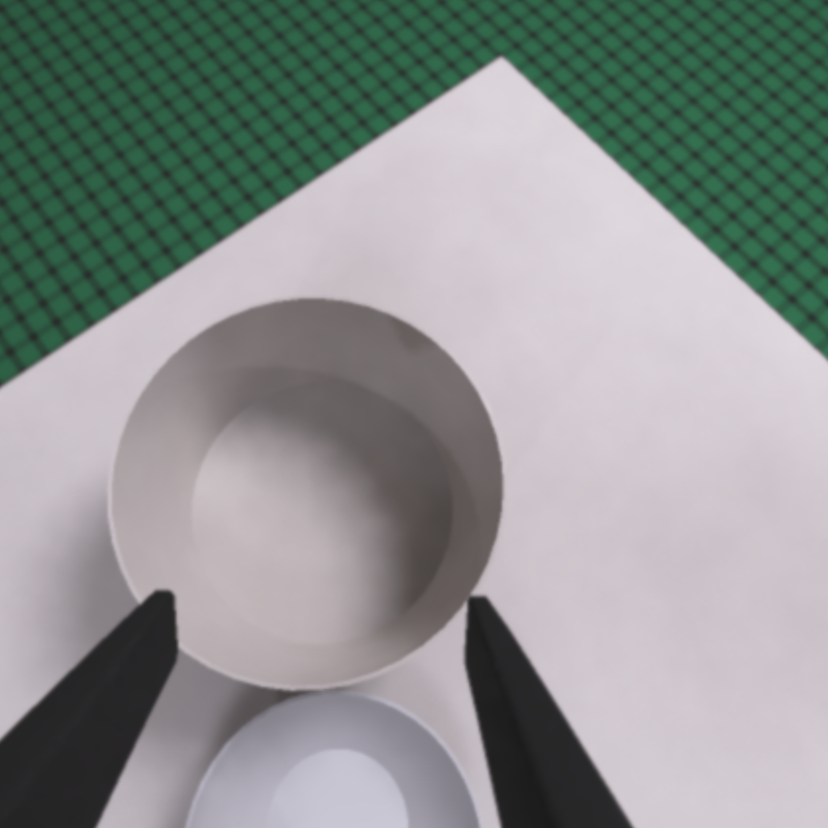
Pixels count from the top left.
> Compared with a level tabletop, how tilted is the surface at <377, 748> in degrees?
39 deg
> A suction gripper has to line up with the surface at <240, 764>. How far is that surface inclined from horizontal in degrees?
49 deg
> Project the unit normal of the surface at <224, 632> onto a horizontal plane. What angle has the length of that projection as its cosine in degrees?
6 deg
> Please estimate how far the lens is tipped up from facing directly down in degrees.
17 deg
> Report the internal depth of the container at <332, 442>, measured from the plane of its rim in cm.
6.6 centimeters
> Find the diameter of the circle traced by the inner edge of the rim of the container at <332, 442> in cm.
12.1 centimeters
